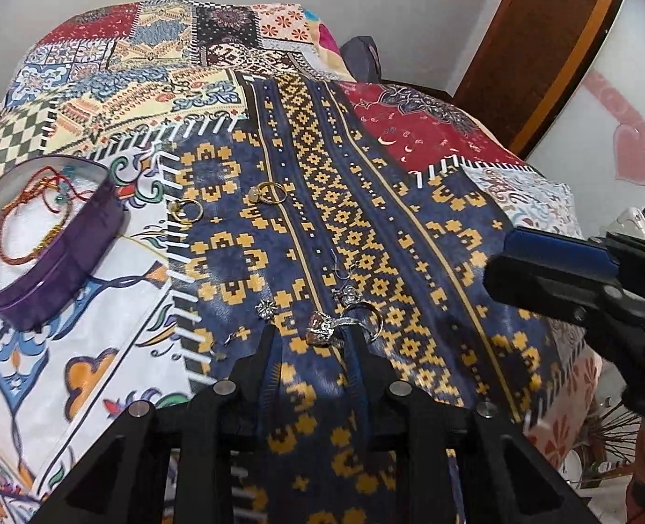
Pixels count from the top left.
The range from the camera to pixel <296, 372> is 5 inches.
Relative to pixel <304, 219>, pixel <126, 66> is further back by 6 inches.
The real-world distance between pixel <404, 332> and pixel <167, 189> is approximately 6 inches.
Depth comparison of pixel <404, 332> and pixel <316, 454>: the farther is pixel <404, 332>.
